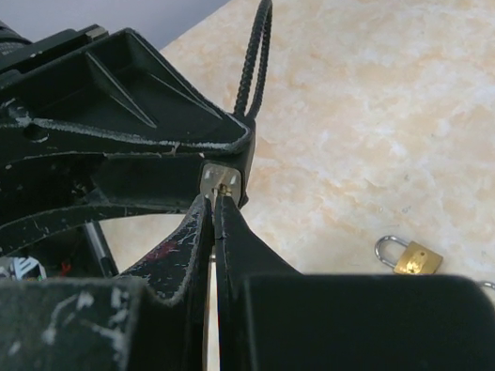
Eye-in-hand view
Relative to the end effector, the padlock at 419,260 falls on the right.
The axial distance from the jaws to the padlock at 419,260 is 3.3 inches.
